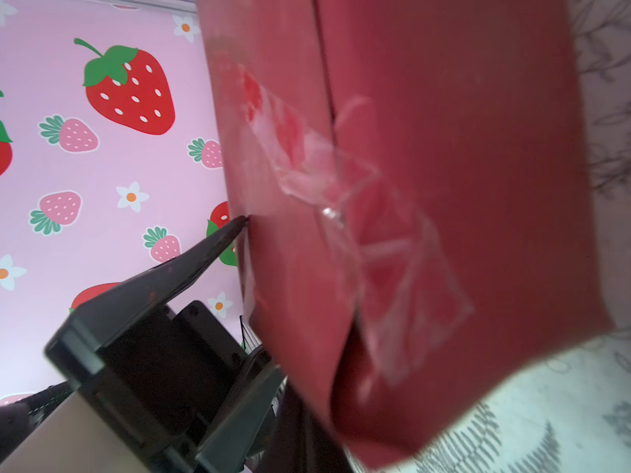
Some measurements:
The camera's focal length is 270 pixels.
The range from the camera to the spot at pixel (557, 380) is 9 cm.
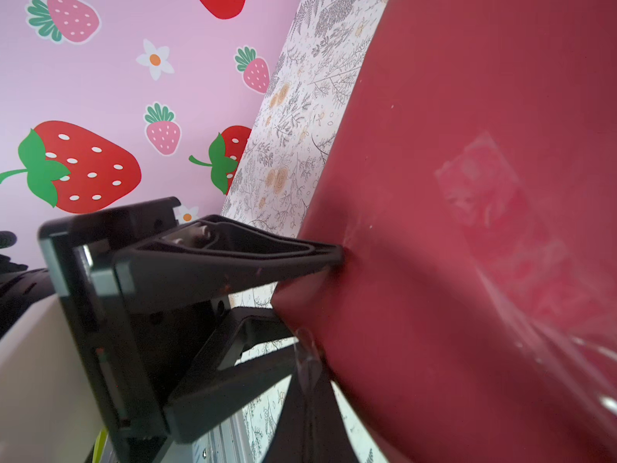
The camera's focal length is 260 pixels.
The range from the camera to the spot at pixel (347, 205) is 12 cm.
